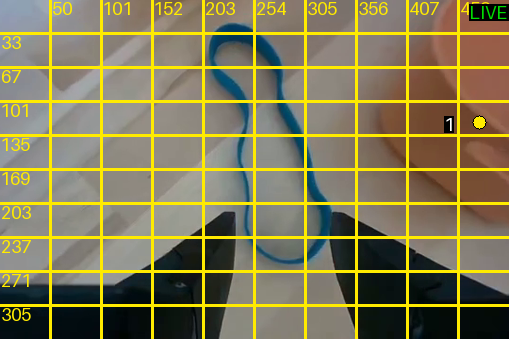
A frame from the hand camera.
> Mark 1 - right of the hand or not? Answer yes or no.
Yes.
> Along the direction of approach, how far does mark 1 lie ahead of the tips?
2.4 cm.
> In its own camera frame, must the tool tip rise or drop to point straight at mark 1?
Up.
